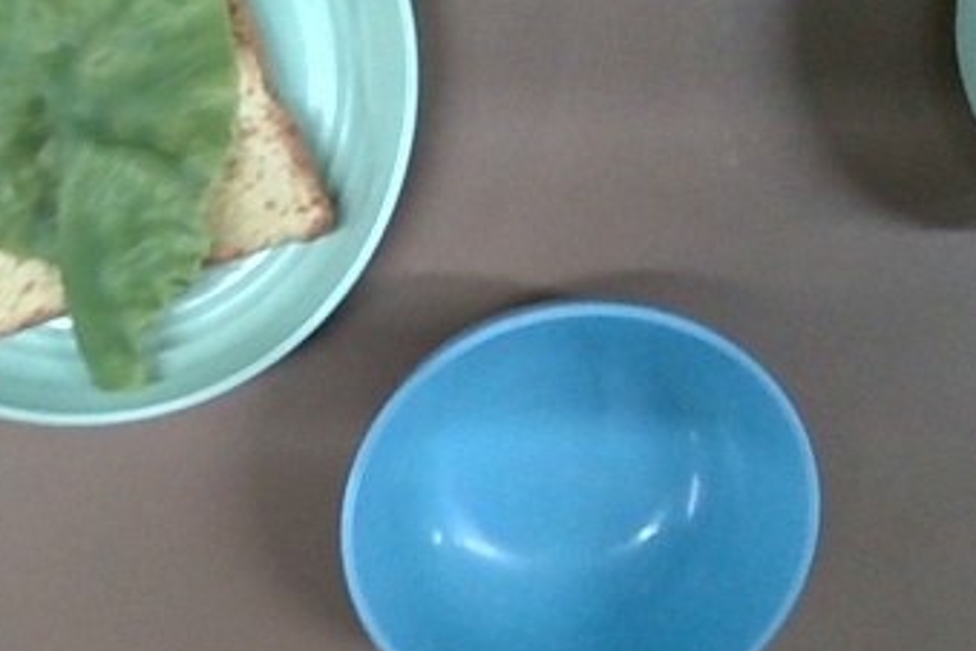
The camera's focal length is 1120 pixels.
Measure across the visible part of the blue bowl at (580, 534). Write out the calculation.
Actual size ≈ 13.4 cm
Edge pixels: (344, 519), (816, 519)
Apparent size = 816 - 344 = 472 px
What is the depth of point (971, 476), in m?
0.38
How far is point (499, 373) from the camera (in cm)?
34.7
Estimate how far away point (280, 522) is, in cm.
37.7
